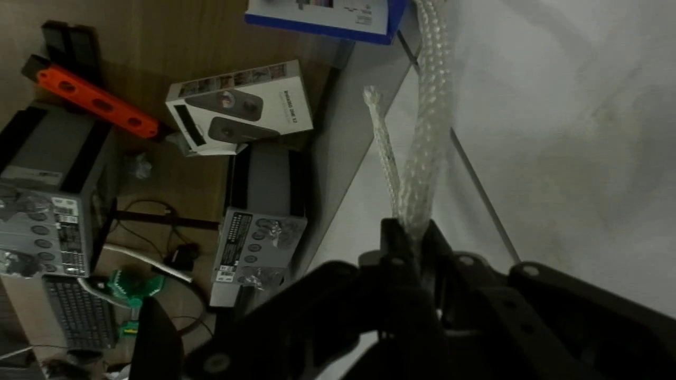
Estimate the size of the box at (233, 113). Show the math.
Actual span ≈ 22.9 cm
Edges: (178, 124), (306, 99)
Apparent span = √((306 - 178)² + (124 - 99)²) = 130 px
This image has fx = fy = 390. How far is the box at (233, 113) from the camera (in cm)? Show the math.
Distance from the camera = focal length · actual span / apparent span = 390 · 22.9 / 130 = 68.7 cm
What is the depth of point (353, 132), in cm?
61.1
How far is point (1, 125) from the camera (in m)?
0.708
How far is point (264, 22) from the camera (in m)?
0.408
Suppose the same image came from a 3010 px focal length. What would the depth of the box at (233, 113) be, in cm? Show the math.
Distance from the camera = focal length · actual span / apparent span = 3010 · 22.9 / 130 = 530.2 cm
